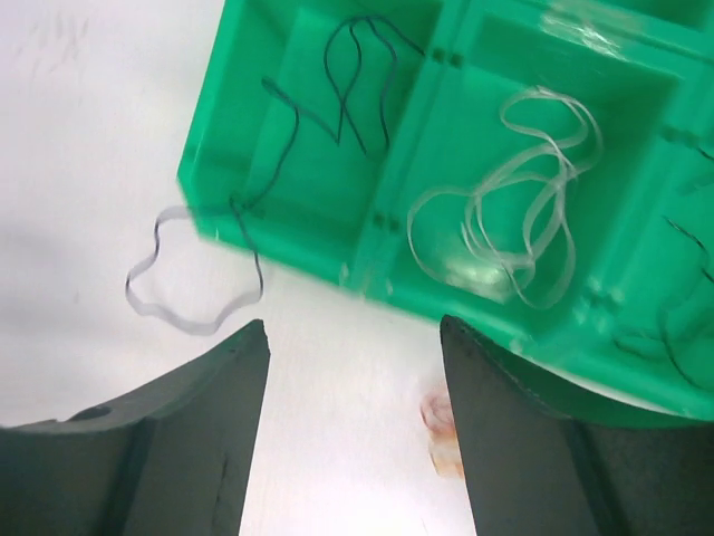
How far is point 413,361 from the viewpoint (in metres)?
0.33

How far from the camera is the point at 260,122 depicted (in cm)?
30.6

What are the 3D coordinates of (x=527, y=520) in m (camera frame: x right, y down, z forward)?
(0.030, 0.045, 0.078)

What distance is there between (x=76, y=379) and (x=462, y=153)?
1.183 ft

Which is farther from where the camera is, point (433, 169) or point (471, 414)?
point (433, 169)

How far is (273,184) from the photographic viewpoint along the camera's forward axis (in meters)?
0.32

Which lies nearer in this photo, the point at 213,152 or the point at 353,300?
the point at 213,152

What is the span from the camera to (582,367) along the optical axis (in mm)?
268

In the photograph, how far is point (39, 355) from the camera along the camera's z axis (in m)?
0.37

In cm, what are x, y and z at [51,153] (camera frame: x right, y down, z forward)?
(-24.1, -9.5, 33.8)

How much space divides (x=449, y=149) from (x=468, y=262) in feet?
0.26

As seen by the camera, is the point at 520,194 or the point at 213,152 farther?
the point at 520,194

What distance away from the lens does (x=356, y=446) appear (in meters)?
0.34

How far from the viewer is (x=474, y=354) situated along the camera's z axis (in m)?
0.11

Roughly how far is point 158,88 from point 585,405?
0.35 m

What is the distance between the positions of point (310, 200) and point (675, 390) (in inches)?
10.57

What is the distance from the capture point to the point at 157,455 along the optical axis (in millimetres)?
67
